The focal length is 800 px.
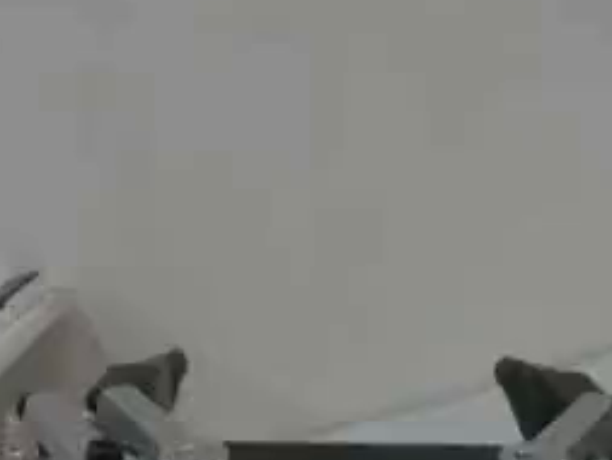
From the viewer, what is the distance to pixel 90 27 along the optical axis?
0.725 meters

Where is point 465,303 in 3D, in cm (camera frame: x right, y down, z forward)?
(14.8, 6.7, 74.9)

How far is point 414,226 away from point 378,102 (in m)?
0.118

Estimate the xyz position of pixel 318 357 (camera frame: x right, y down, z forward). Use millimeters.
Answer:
(12, 121, 781)

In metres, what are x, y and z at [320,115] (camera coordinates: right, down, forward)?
(0.013, -0.105, 0.721)

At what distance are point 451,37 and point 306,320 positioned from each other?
29.6cm

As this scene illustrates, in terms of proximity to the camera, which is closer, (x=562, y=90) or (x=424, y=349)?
(x=562, y=90)

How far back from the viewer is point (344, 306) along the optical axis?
0.764m

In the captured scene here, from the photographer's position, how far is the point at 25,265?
79.4 cm

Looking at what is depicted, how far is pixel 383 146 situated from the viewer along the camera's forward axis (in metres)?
0.721

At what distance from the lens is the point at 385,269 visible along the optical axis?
29.53 inches

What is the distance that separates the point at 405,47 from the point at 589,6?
0.521ft

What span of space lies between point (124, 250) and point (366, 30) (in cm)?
31.3

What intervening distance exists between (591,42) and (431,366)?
0.329m

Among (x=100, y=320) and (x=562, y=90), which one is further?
(x=100, y=320)

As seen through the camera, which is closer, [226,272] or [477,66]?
[477,66]

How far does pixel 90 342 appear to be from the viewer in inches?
31.80

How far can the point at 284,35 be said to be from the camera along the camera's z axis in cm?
70.6

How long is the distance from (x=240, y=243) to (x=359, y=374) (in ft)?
0.557

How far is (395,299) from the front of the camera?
756mm

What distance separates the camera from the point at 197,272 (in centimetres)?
77.4
